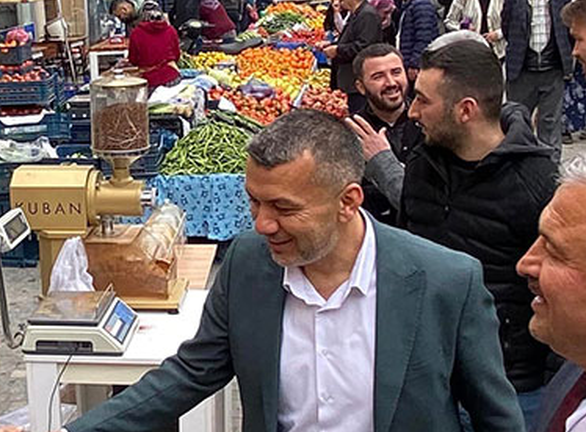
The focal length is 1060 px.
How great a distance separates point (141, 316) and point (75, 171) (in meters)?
0.67

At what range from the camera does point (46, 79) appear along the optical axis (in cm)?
1082

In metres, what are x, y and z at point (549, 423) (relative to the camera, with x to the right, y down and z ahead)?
(0.45, 0.37, 1.88)

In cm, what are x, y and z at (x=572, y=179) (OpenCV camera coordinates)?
(44, -6, 171)

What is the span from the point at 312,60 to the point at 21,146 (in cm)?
675

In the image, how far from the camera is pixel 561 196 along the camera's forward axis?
1701 millimetres

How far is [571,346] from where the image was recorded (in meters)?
1.68

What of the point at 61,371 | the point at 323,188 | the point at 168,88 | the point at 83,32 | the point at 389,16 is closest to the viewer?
the point at 323,188

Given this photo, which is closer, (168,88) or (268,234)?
(268,234)

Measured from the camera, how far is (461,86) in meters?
3.71

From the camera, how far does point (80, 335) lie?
3.94m

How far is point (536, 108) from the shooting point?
10640 mm

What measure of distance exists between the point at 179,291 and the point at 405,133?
1463 mm

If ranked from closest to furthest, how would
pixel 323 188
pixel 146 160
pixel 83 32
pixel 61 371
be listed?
pixel 323 188, pixel 61 371, pixel 146 160, pixel 83 32

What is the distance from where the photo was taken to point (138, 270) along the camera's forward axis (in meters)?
4.45

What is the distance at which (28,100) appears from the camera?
10.7 meters

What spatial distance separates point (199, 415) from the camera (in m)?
4.05

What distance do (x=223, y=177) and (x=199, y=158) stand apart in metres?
0.39

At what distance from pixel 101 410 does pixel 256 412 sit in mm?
477

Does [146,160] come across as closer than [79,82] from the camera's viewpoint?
Yes

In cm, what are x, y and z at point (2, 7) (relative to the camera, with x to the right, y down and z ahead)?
(-526, -378, 1929)

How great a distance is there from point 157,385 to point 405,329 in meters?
0.72
